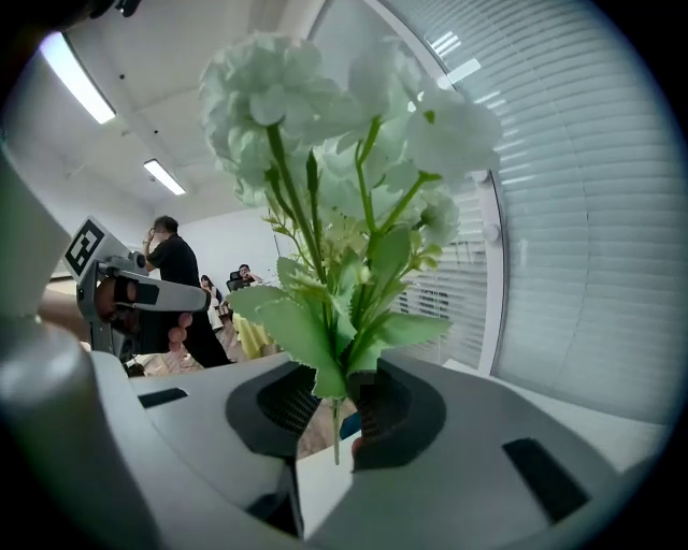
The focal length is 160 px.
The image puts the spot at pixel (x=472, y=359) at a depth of 0.3 m.
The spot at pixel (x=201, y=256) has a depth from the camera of 3.2 m.
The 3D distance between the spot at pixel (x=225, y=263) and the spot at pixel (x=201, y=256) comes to 0.7 m.
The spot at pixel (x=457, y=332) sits 0.4 m from the camera.
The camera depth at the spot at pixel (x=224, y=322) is 3.1 m.
